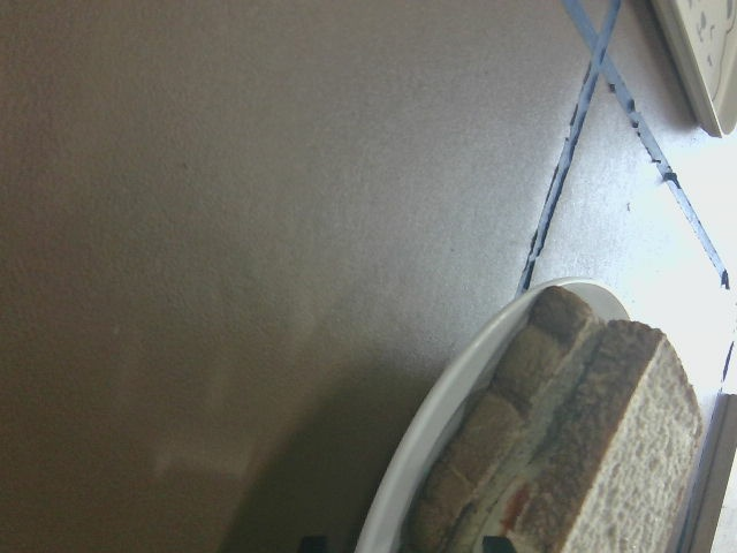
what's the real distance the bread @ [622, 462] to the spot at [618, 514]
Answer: That's roughly 1.9 cm.
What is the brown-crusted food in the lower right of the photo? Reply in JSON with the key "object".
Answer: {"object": "sandwich"}
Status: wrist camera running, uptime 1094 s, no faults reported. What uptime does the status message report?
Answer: The reported uptime is 1094 s.
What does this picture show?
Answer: A sandwich made with brown-crusted bread sits in a white dish on a smooth surface marked with crossing blue lines.
